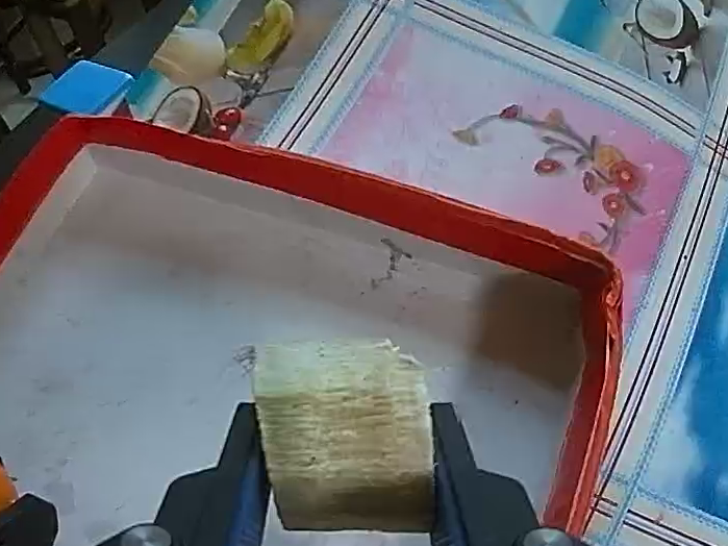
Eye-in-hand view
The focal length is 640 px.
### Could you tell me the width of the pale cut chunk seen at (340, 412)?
The pale cut chunk seen at (340, 412): about 2.6 centimeters.

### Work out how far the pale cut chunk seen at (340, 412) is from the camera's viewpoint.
The depth is 9.4 centimeters.

